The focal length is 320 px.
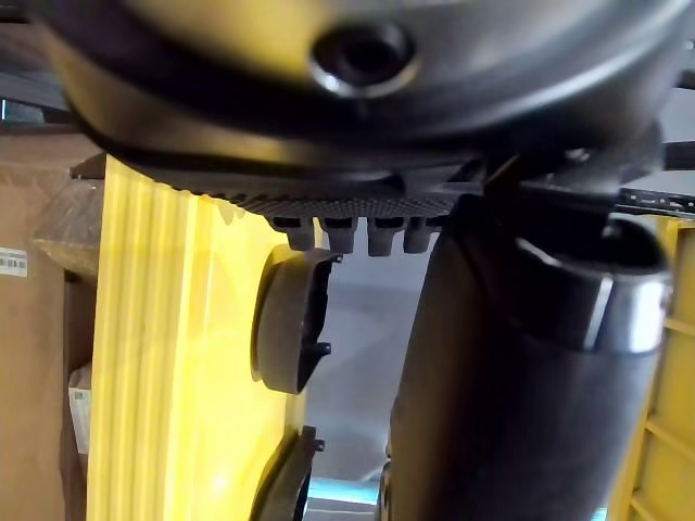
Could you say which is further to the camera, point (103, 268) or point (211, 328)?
point (211, 328)

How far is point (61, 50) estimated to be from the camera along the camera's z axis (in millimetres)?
40

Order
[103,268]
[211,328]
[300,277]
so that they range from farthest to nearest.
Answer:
[300,277] → [211,328] → [103,268]

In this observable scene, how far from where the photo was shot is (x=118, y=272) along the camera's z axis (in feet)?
0.54

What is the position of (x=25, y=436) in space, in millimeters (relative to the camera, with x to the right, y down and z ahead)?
(-428, 201, 412)

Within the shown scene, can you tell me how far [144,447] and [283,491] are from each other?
27.4cm

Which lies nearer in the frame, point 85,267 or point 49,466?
point 85,267

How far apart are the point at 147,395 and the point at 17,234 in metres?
0.34

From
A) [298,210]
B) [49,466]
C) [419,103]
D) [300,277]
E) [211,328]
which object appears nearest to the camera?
[419,103]

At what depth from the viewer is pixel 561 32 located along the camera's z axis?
0.115 feet

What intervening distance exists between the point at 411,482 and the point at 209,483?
0.22 metres

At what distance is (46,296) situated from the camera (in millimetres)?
370

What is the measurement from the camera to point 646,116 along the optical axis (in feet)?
0.15

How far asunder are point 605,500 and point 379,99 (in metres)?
0.06

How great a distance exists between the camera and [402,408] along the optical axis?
0.222ft

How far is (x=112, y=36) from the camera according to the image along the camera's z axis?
1.47 inches

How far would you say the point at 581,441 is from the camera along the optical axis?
44 mm

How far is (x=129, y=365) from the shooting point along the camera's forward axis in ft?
0.56

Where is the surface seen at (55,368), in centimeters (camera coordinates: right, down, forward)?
(-36.0, 10.5, 38.7)

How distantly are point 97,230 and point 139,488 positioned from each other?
256mm

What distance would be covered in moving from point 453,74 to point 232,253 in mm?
201

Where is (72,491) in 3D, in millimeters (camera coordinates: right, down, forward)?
(-378, 277, 425)

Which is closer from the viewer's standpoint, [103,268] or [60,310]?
[103,268]
